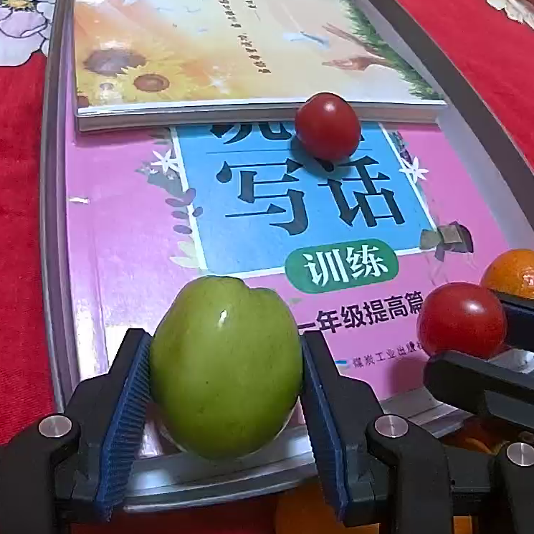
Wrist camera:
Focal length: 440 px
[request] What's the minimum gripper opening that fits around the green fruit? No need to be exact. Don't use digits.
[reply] four centimetres
